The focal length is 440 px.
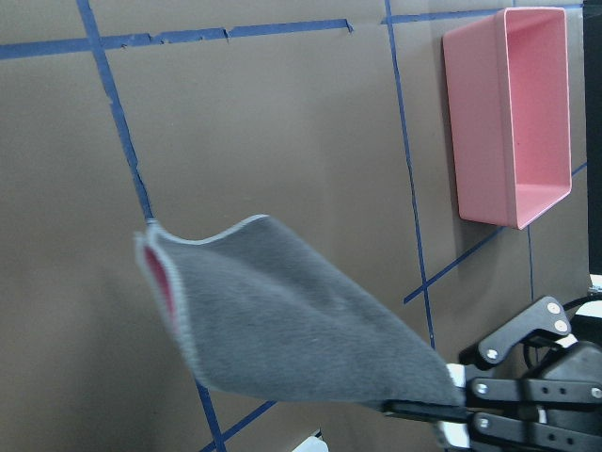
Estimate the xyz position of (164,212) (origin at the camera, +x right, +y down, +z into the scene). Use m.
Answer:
(-0.125, -0.015, 0.400)

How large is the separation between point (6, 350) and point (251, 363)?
0.713 ft

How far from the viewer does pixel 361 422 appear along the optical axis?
0.614 meters

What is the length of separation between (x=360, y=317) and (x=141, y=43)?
0.294 metres

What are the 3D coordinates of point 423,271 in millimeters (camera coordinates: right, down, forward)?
(194, 68, 694)

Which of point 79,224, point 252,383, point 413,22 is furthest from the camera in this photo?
point 413,22

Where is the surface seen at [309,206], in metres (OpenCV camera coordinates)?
(0.010, -0.026, 0.519)

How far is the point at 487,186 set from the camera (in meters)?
0.690

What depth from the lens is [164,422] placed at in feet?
1.365

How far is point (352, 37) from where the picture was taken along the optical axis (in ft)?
1.785

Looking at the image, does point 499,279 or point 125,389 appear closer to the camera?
point 125,389

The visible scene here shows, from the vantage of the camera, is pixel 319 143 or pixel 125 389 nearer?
pixel 125 389

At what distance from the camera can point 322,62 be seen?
1.686ft

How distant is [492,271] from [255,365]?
73.4 centimetres

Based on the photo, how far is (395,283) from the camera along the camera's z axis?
646 millimetres

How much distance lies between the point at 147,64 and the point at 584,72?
1170 millimetres

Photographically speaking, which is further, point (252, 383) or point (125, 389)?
point (125, 389)

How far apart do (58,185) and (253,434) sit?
0.331 m

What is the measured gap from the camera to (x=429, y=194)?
26.99 inches

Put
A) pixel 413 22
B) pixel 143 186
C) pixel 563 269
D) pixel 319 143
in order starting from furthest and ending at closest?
pixel 563 269 → pixel 413 22 → pixel 319 143 → pixel 143 186

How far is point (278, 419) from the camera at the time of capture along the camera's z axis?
0.512 meters

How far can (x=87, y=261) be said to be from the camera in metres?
0.360

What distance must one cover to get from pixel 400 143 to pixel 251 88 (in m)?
0.261
